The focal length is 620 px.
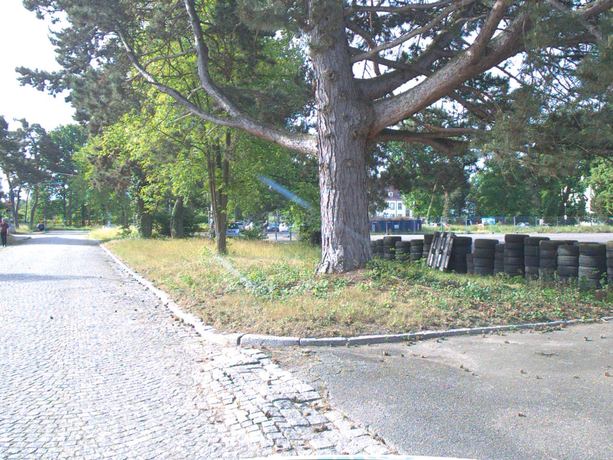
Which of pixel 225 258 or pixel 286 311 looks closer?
pixel 286 311

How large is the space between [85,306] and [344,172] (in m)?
5.39

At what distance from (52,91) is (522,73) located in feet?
109

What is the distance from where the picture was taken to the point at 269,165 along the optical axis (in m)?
25.5

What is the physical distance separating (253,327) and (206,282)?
5.65 meters

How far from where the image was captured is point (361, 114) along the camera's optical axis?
37.9 feet

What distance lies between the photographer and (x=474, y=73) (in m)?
10.3

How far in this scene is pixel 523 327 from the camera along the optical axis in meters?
8.47

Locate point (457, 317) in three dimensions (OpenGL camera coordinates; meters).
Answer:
(2.13, -1.18, -8.65)

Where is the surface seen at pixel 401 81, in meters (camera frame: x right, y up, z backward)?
(2.07, 3.08, -13.34)

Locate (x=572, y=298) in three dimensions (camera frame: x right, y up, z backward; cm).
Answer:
(434, -107, -990)

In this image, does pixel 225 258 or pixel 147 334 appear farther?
pixel 225 258

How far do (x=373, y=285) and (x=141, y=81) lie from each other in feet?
37.3

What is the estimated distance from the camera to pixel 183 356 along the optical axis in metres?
7.27

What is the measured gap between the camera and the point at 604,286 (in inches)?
515

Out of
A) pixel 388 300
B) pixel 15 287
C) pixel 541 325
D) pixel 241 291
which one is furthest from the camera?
pixel 15 287

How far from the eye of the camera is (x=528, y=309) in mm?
9088

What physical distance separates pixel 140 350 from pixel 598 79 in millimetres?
5742

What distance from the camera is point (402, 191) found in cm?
1972

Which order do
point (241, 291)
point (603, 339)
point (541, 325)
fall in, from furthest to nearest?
1. point (241, 291)
2. point (541, 325)
3. point (603, 339)

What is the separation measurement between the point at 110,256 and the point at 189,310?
21.7 metres

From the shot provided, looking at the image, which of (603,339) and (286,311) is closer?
(603,339)

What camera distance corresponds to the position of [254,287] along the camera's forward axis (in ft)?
36.8
